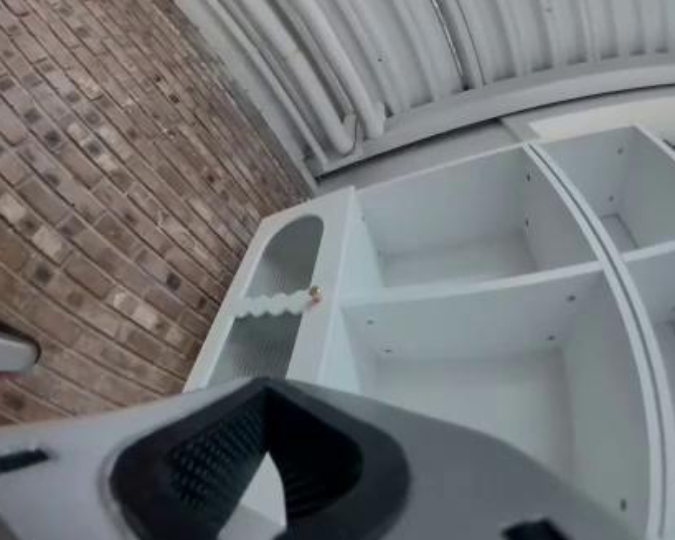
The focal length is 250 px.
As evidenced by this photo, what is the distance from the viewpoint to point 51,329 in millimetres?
272

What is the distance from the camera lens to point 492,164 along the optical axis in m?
0.496

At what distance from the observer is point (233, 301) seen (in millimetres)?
525

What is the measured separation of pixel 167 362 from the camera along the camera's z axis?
0.496 m

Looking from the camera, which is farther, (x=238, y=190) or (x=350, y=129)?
(x=350, y=129)

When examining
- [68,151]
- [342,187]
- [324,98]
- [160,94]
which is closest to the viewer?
[68,151]

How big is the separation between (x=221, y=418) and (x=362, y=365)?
0.434 m

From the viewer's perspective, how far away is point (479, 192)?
551mm

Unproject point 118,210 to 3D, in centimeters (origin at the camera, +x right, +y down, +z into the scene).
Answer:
(-49.3, -13.6, 42.0)

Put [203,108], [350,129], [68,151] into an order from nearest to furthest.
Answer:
[68,151], [203,108], [350,129]

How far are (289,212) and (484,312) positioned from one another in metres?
0.511

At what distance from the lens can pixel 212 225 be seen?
683mm

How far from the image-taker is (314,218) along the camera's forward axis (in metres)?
0.600

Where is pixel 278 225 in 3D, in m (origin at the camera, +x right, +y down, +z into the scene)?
(-0.158, -0.121, 0.653)

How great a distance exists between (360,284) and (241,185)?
59.6 centimetres

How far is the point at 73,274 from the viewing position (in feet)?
1.058

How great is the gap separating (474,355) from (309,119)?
49.16 inches

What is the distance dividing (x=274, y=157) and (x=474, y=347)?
3.416 ft

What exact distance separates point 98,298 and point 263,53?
1.179 m

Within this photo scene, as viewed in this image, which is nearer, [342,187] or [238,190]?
[238,190]

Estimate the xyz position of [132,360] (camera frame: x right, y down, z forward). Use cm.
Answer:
(-44.0, 21.2, 41.9)

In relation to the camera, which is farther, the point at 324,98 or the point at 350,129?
the point at 350,129

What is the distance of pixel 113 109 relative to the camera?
1.308 ft
